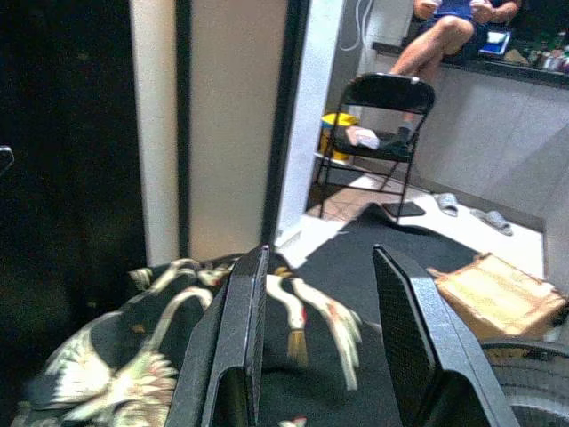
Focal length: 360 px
Question: For the seated person @ column 449, row 26 and the point at column 269, row 219, which is farther from the camera?
Answer: seated person @ column 449, row 26

Question: The point at column 140, row 403 — depth? Use metres.
Answer: 0.290

Question: Identify whichever of the point at column 221, row 323 and the point at column 531, row 391 lies farther from the camera.
Answer: point at column 531, row 391

